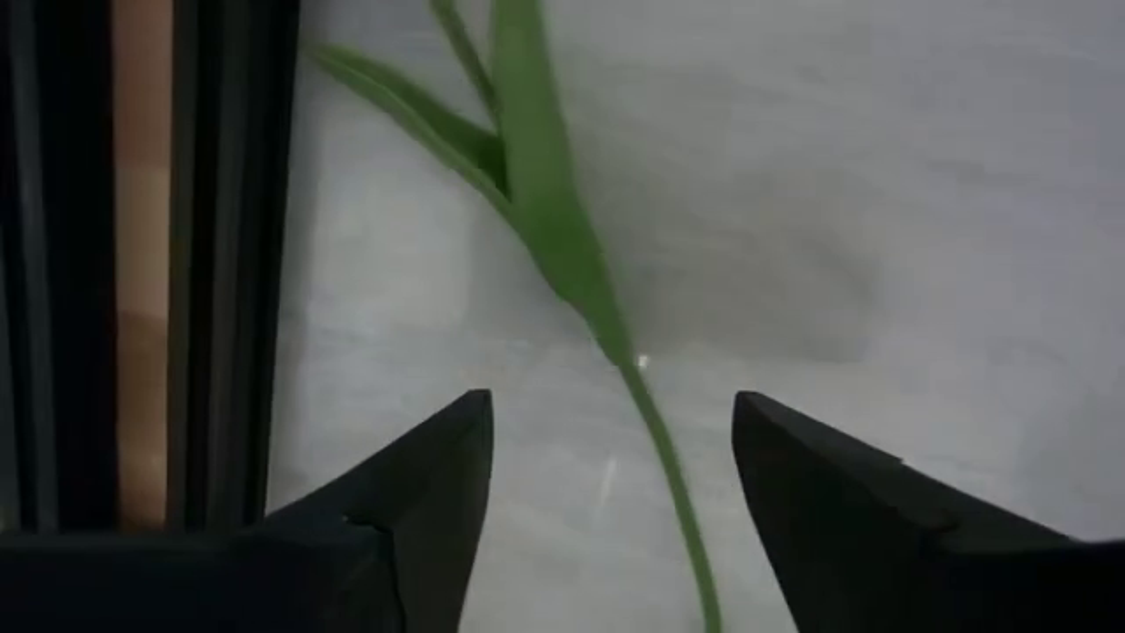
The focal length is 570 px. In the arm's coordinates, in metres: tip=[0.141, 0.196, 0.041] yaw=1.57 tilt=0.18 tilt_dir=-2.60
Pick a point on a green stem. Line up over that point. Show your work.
Green stem: pixel (561, 229)
Going straight down, the gripper lands at: (620, 356)
Offset right in the image: about -0.016 m
Offset up in the image: about 0.034 m
Image right, in the arm's axes = (cos(yaw), sin(yaw)) = (cos(1.57), sin(1.57)) = (0.001, 1.000)
Image up, in the arm's axes = (-sin(yaw), cos(yaw)) = (-1.000, 0.001)
Move = offset right * image right + offset up * image up = -0.016 * (0.001, 1.000) + 0.034 * (-1.000, 0.001) = (-0.034, -0.016) m
New position = tip + move = (0.141, 0.196) + (-0.034, -0.016) = (0.107, 0.180) m
Length of the move = sqrt((-0.034)^2 + (-0.016)^2) = 0.038 m
Lined up before moving (within 0.02 m)? 0.038 >= 0.02, so no
